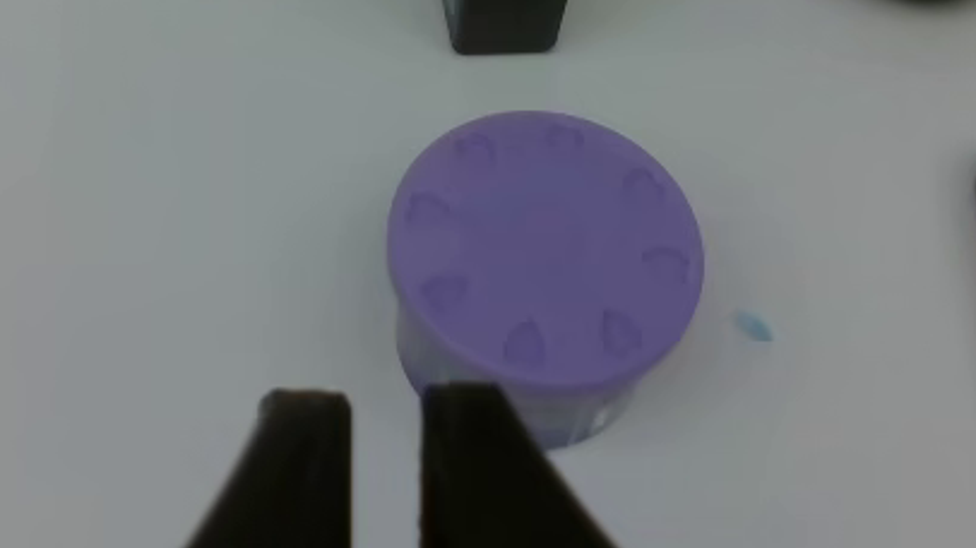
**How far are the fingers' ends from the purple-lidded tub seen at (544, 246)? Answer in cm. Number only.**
23

